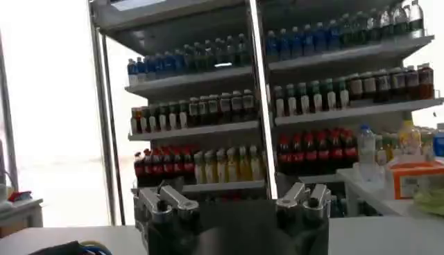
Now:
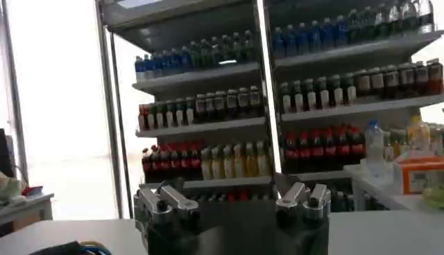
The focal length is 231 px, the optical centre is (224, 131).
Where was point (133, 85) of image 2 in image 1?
[125, 88]
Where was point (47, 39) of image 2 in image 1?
[38, 40]
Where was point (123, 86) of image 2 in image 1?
[115, 89]
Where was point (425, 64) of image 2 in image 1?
[416, 68]
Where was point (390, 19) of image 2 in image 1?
[382, 23]
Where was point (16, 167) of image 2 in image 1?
[5, 172]
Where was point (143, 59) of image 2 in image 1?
[136, 62]
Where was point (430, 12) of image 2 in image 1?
[420, 17]
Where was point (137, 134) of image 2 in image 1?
[130, 138]
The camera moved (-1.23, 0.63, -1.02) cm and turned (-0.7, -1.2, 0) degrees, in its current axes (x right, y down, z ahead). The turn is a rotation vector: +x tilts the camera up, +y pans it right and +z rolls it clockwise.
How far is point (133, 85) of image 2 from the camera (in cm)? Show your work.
In image 1: (125, 88)
Lens distortion: small
Corrected for the turn = (125, 88) rotated by (0.7, 1.2, 0) degrees = (130, 85)
Disparity in x = 130 - 133 = -3 px, too small to triangulate
Estimated depth: about 165.6 cm
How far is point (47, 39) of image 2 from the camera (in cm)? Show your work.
In image 1: (38, 40)
Lens distortion: small
Corrected for the turn = (38, 40) rotated by (0.7, 1.2, 0) degrees = (45, 38)
Disparity in x = 45 - 47 = -2 px, too small to triangulate
Estimated depth: about 251.0 cm
